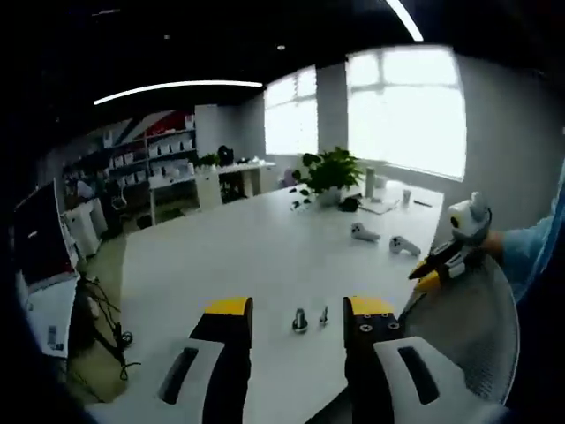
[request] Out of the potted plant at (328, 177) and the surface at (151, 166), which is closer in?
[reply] potted plant at (328, 177)
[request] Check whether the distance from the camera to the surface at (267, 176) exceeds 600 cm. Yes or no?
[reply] No.
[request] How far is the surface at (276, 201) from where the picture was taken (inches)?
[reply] 49.9
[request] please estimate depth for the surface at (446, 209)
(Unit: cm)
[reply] 183.5
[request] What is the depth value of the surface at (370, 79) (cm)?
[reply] 209.6
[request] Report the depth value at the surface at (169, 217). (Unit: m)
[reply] 2.924
